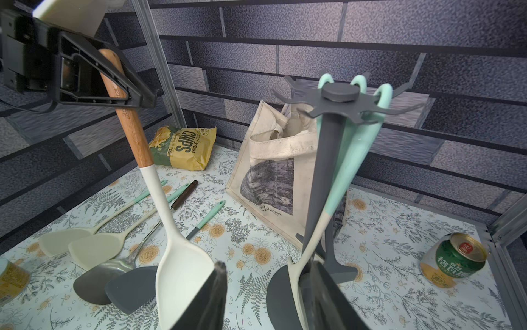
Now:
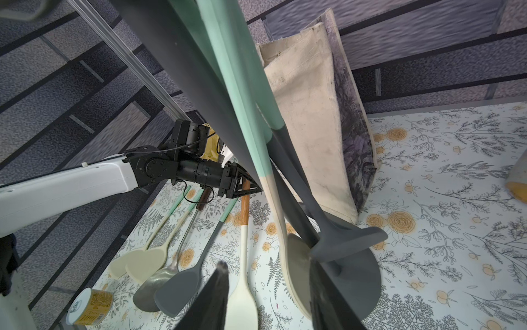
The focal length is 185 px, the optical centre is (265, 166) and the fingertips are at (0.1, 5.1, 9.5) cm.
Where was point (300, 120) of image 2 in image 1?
[306, 174]
